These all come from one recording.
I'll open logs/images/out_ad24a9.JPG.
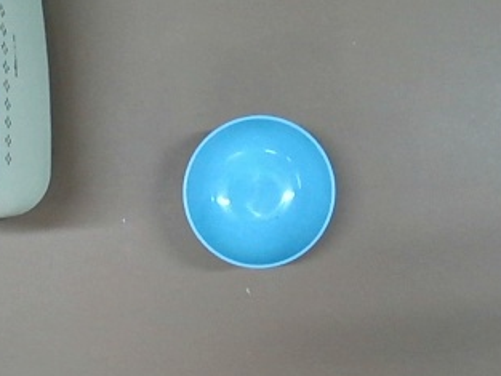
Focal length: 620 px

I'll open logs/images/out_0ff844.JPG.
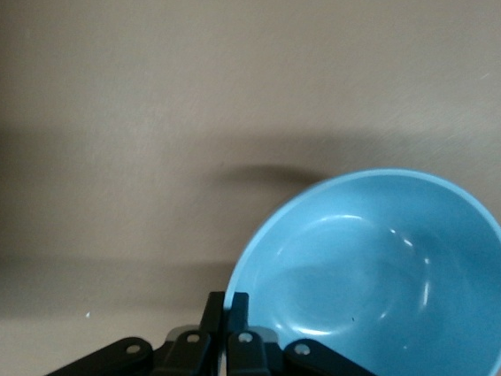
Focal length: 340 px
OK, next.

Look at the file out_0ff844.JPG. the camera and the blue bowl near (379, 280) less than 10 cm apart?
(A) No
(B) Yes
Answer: A
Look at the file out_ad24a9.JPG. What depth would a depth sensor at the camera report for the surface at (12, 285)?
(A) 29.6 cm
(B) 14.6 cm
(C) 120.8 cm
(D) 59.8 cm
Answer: D
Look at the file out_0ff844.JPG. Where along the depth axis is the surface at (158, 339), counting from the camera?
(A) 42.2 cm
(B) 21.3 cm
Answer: B
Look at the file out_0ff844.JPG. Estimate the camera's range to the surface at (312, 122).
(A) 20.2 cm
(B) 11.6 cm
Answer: A
